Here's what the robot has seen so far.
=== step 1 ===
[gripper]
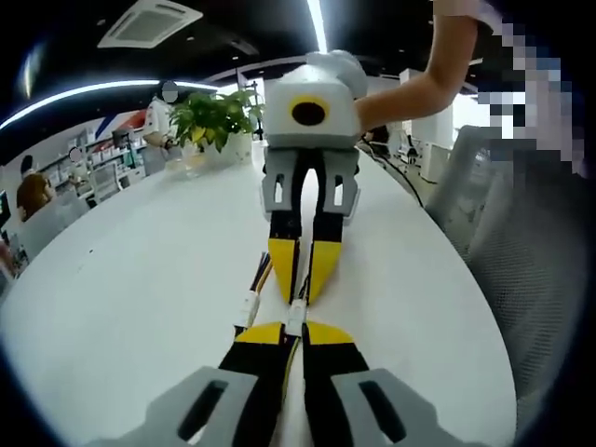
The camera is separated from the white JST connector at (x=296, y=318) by 130mm.
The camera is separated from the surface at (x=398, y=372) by 87mm.
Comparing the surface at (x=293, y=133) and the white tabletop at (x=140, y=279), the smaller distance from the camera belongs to the surface at (x=293, y=133).
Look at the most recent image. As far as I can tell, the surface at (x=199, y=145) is 595mm from the camera.
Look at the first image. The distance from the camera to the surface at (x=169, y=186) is 543mm.
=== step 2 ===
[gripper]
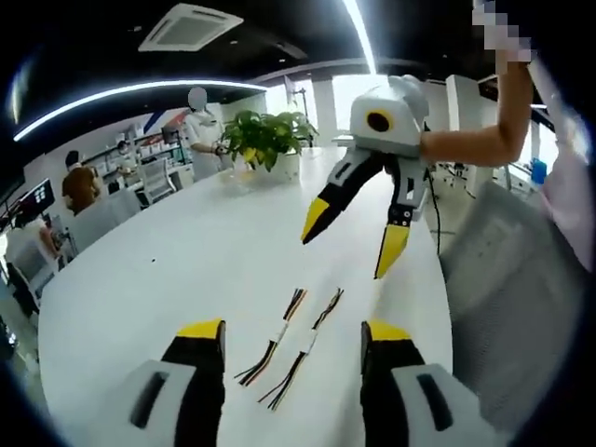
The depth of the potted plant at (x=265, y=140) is 672mm.
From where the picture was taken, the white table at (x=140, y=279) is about 323mm away.
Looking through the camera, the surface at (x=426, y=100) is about 129mm away.
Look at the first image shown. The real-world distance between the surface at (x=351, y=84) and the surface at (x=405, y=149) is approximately 4516mm.
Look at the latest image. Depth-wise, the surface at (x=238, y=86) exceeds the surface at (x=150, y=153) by 766mm.
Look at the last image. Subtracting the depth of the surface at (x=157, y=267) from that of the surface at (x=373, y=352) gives -288mm.
